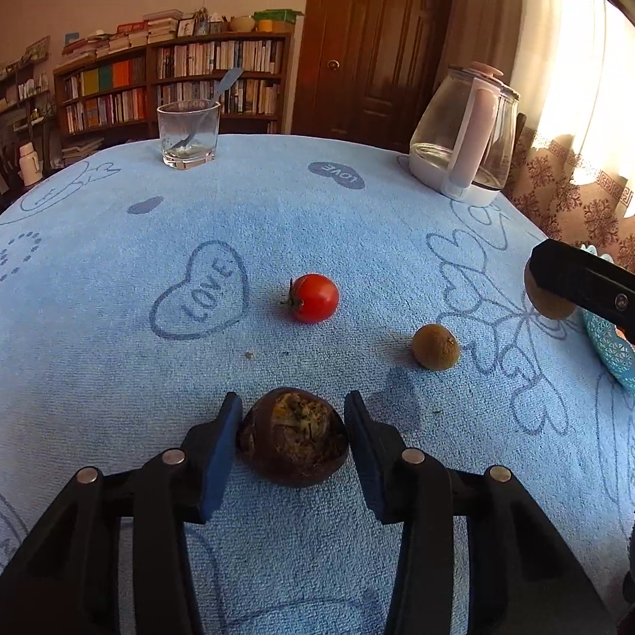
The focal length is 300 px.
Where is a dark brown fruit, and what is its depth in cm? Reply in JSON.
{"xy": [291, 437], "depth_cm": 9.8}
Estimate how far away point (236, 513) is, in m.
0.100
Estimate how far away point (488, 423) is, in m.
0.135
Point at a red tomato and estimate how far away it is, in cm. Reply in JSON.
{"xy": [313, 298], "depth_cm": 15.6}
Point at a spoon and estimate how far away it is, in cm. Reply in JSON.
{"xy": [232, 75], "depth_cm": 22.5}
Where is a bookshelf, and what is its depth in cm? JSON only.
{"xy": [126, 102], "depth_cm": 131.9}
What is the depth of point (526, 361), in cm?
16.5
